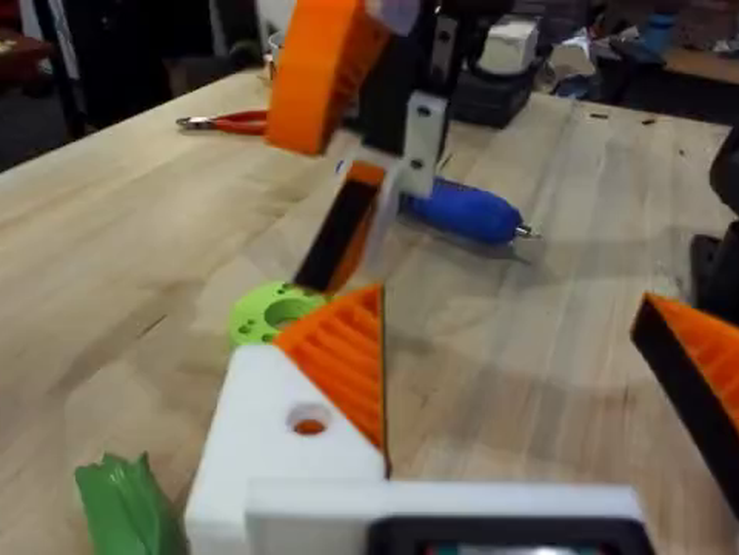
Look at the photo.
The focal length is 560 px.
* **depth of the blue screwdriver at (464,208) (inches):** 21
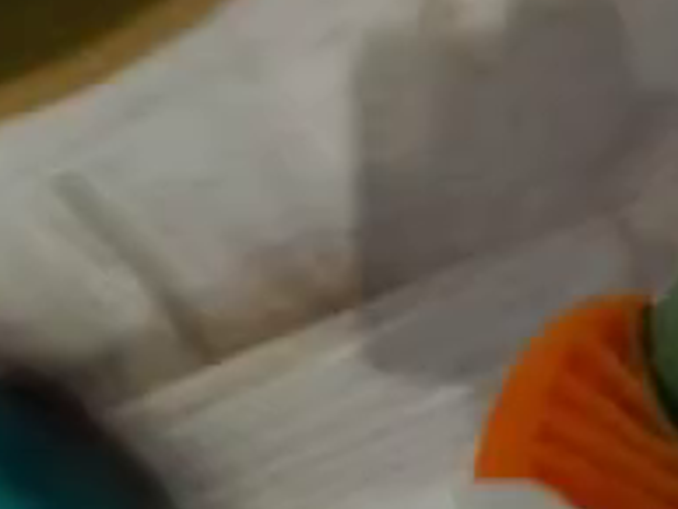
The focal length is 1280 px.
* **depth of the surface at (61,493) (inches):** 9
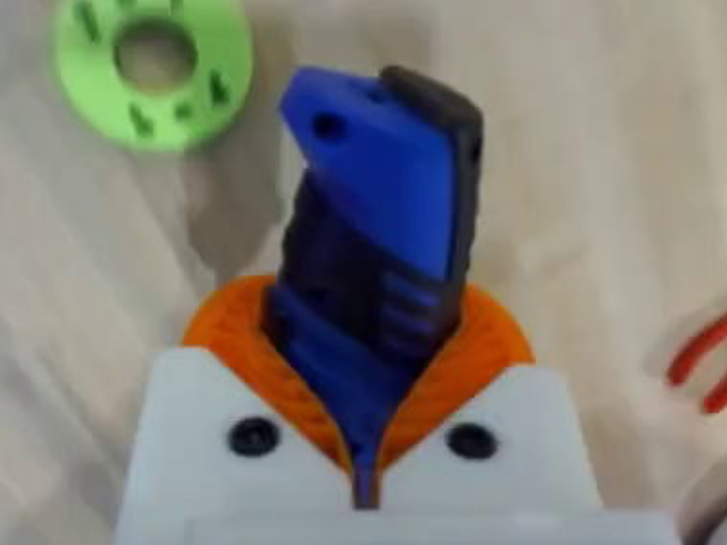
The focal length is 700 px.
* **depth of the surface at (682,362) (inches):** 19
